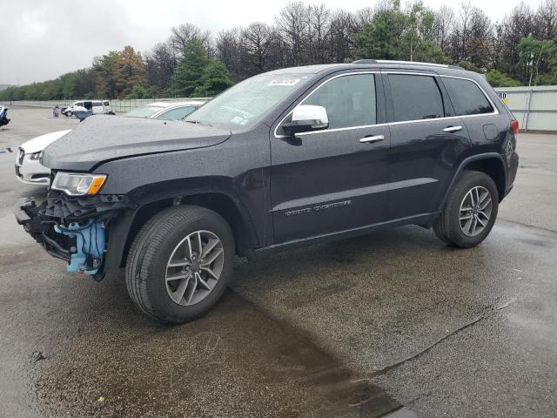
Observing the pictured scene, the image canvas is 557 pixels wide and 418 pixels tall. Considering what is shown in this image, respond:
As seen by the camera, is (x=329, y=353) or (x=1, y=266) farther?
(x=1, y=266)

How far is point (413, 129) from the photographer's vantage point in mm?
4445

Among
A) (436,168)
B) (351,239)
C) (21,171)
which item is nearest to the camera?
(436,168)

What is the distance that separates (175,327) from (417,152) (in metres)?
2.70

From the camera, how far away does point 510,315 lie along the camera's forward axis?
12.0ft

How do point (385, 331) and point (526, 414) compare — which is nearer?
point (526, 414)

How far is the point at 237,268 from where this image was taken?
472 centimetres

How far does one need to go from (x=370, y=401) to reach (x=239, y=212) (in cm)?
164

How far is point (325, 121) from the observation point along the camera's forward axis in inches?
145

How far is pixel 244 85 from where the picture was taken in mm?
4699

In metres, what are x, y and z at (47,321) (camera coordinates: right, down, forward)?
(-1.76, 0.86, 3.61)

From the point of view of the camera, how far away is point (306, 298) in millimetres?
3994

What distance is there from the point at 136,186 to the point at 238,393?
1.46 m

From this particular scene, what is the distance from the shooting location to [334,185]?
13.1 feet

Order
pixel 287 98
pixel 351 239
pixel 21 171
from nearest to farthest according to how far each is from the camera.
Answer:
pixel 287 98, pixel 351 239, pixel 21 171

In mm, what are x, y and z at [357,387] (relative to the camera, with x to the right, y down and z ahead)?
(460, 1045, 2762)

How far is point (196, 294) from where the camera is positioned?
11.8ft

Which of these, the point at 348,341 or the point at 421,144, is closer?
the point at 348,341

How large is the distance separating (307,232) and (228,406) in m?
1.70

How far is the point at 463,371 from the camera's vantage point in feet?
9.57

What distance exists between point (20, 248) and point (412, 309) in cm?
434

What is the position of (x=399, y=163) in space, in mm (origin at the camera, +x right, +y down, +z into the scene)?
(1125, -423, 4379)

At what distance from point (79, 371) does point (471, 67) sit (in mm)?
48071
